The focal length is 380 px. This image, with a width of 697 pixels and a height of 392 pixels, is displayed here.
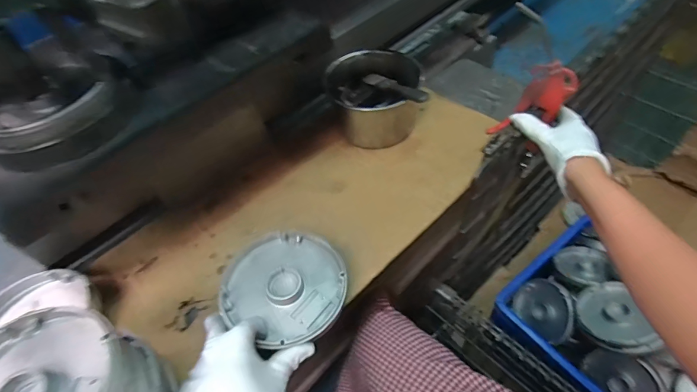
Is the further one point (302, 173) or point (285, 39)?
point (302, 173)

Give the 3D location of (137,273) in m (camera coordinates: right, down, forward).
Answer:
(-0.277, 0.103, 0.506)

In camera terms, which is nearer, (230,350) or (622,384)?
(230,350)

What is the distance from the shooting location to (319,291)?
435 mm

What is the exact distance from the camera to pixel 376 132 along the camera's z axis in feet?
1.90

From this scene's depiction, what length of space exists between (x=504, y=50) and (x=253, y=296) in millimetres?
873

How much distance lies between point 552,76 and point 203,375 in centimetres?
51.7

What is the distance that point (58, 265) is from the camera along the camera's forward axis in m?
0.48

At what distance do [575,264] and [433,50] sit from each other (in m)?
0.56

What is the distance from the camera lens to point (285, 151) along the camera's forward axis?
0.62 m

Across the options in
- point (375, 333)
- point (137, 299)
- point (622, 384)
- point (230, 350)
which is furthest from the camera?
point (622, 384)

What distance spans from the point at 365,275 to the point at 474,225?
287 mm

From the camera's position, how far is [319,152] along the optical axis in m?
0.61

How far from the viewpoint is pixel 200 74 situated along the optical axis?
46.7 centimetres

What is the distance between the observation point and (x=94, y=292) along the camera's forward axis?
1.492ft

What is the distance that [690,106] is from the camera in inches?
43.12

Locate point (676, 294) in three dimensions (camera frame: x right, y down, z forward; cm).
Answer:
(30.5, 9.2, 33.8)

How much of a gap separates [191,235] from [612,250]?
1.719 feet

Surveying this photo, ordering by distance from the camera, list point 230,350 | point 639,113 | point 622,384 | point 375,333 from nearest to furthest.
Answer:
point 230,350
point 375,333
point 622,384
point 639,113

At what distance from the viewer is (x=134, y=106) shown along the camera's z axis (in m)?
0.44

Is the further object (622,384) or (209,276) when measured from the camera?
(622,384)

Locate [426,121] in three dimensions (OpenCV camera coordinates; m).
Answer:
(0.128, -0.124, 0.623)

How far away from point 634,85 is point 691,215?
1.826ft
